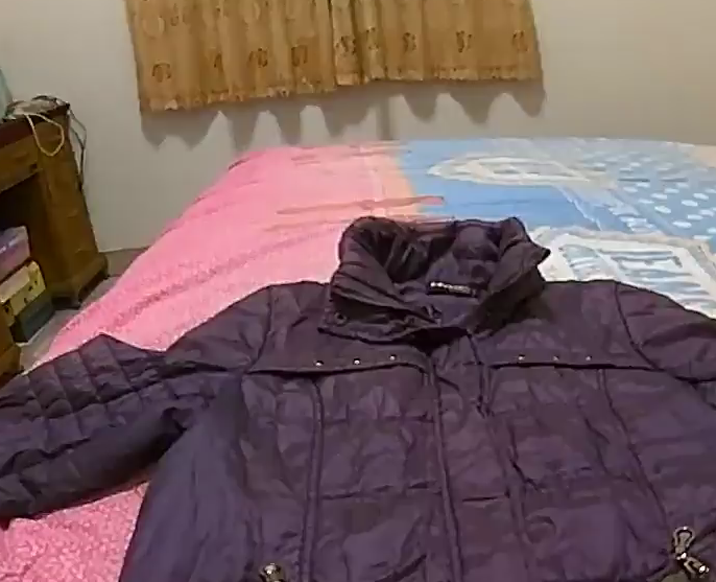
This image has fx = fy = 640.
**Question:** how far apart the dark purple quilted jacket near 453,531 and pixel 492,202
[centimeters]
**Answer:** Approximately 73.5cm

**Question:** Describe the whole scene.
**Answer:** A dark quilted jacket with a high collar is spread out on a bed with a patterned cover. Behind the bed, a patterned curtain hangs against a pale wall. A wooden piece of furniture stands on the left with some cables on top.

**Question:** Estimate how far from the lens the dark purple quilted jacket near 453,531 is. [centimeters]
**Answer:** Approximately 31.6cm

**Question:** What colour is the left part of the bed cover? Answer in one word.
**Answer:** Pink

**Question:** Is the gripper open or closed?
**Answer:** The gripper can't be seen in this photo, so there's no way to tell.

